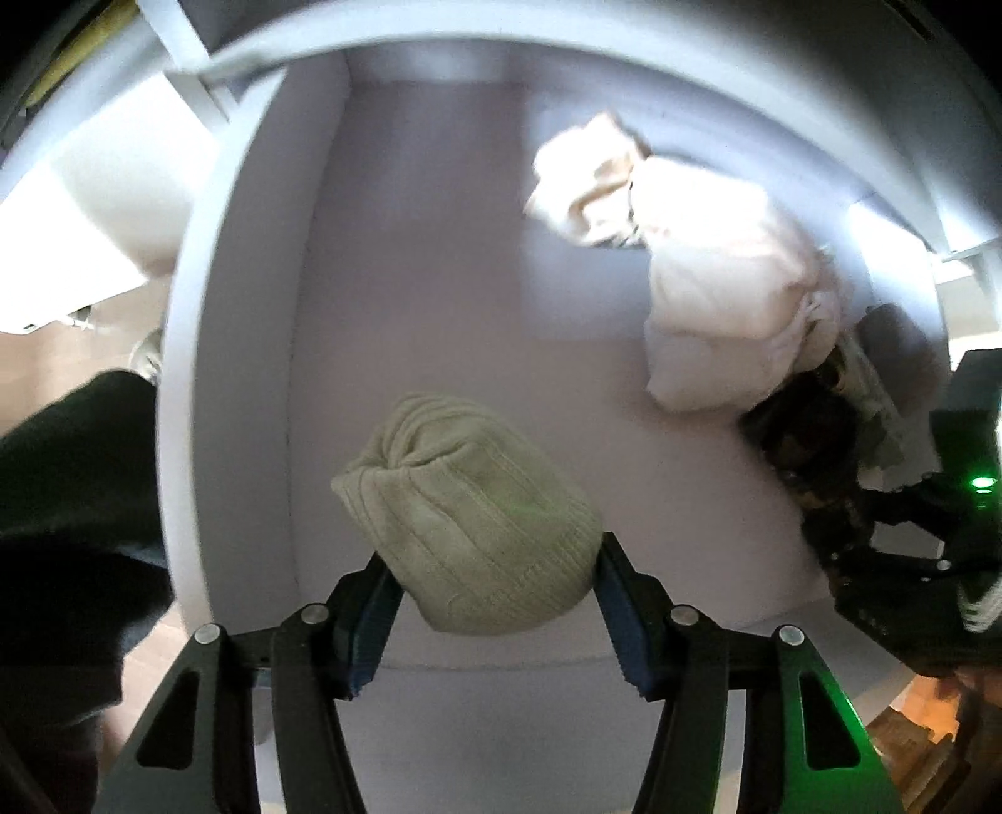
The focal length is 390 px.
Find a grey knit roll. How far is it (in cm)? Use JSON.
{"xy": [475, 521], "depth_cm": 9.5}
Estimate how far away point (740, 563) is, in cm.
18.6
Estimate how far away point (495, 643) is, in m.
0.176
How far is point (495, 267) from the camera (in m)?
0.178
